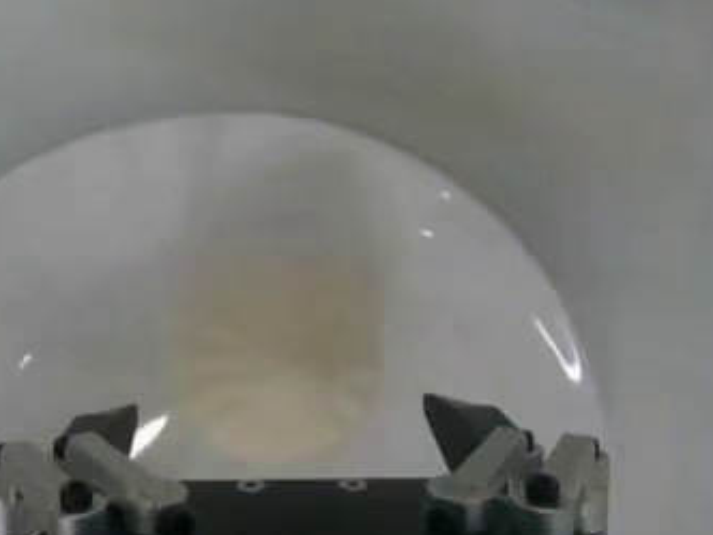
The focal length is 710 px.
Can you tell how far point column 207, row 132 is from the camera, in inches? Number only. Answer: 9.5
Let me check the distance from point column 263, row 74 to the blurred baozi seen at column 278, row 349. (Unit: inches) Number only. Answer: 4.2
Can you tell how far the blurred baozi seen at column 278, row 349 is from the camera, in inches? Number only. Answer: 10.7
Tell which is farther away: point column 263, row 74 or point column 580, row 59. Answer: point column 580, row 59
Can you tell how far point column 372, row 119 is from the camera, in inches? Number only. Answer: 11.5
What is the true 3D distance from point column 74, row 63 to point column 372, row 119, in inches? Number only. Answer: 4.7
What's the 3D distance point column 194, row 263 to point column 207, row 132, in inches? Number only. Answer: 1.9
Depth to point column 74, row 63, please. (Unit: inches) Number only. Answer: 9.6
